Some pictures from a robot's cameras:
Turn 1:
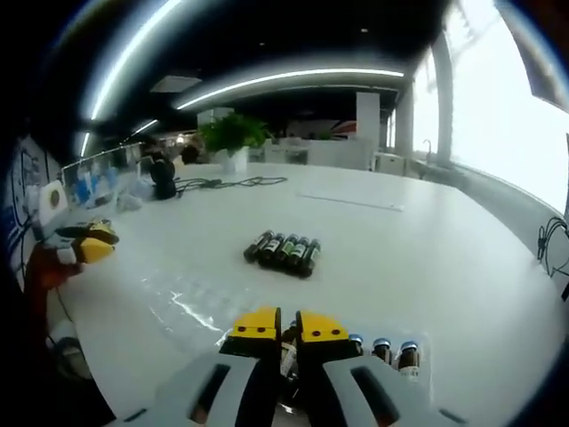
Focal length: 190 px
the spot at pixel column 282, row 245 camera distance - 1 ft
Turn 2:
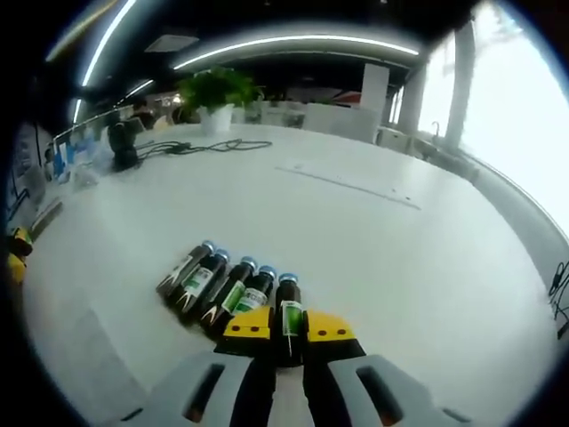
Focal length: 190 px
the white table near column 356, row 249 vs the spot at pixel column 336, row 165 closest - the white table near column 356, row 249
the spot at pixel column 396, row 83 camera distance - 12 ft
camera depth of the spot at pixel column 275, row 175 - 1 ft
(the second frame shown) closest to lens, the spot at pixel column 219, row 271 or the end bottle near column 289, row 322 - the end bottle near column 289, row 322
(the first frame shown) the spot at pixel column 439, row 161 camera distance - 6 ft
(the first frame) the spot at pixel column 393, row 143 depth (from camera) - 15 ft
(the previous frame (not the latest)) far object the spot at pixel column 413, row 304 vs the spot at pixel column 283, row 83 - the spot at pixel column 283, row 83
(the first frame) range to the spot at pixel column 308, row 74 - 12 ft
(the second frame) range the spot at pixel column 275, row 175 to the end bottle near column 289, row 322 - 1 ft
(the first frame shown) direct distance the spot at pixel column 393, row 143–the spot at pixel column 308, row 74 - 10 ft
